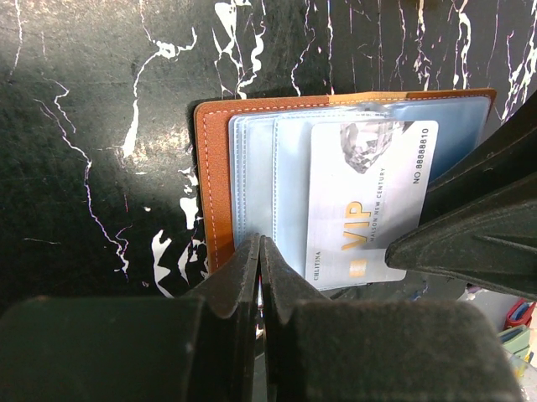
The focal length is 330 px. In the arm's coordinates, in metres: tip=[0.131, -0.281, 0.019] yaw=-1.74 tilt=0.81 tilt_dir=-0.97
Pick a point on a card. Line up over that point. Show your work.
Card: at (370, 171)
Going straight down, the gripper lands at: (245, 235)
Gap right in the image ≈ 0.041 m
Gap up in the image ≈ 0.033 m
Image right, in the arm's axes = (cos(yaw), sin(yaw)) = (cos(-1.74), sin(-1.74)) = (-0.168, -0.986)
Image up, in the arm's axes = (-sin(yaw), cos(yaw)) = (0.986, -0.168)
Move = gap right × image right + gap up × image up = 0.041 × (-0.168, -0.986) + 0.033 × (0.986, -0.168) = (0.026, -0.046) m
Goal = tip + move = (0.131, -0.281) + (0.026, -0.046) = (0.157, -0.327) m
Length of the move = √(0.026² + (-0.046)²) = 0.053 m
Lined up to begin with (within 0.02 m)? 0.053 ≥ 0.02, so no
